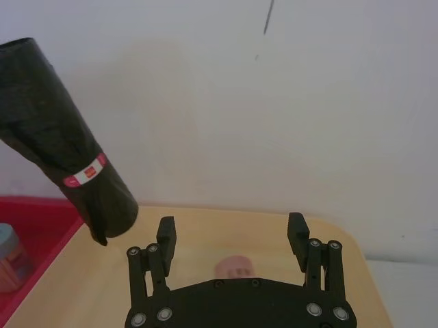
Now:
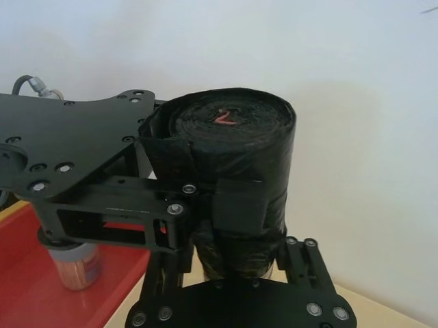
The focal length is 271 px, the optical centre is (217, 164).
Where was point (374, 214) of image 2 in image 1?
[225, 142]
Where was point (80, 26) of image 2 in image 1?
out of view
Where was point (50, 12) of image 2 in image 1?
out of view
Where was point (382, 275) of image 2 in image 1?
[255, 190]
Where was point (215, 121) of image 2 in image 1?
out of view
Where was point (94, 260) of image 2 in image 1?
[19, 255]
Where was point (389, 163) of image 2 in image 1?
[215, 100]
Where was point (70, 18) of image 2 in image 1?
out of view
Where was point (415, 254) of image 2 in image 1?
[265, 164]
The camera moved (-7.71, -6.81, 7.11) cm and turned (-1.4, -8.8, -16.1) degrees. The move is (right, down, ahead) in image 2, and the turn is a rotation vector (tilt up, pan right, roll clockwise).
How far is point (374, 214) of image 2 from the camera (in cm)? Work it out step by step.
In image 1: (225, 142)
Lens distortion: small
Without the rotation = (225, 142) rotated by (1.4, 8.8, 16.1) degrees = (274, 144)
Disparity in x = 274 - 374 = -100 px
Pixels from centre = 274 - 217 = 57 px
Depth = (focal length × move right - pixels from centre × move ahead) / disparity = (271 × (-7.71) - 57 × 7.11) / (-100) = (-2089.41 - 405.27) / (-100) = -2494.68 / (-100) = 24.9 cm
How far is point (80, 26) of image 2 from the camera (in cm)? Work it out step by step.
In image 1: out of view, so can't triangulate
Depth by eye ≈ 27.5 cm
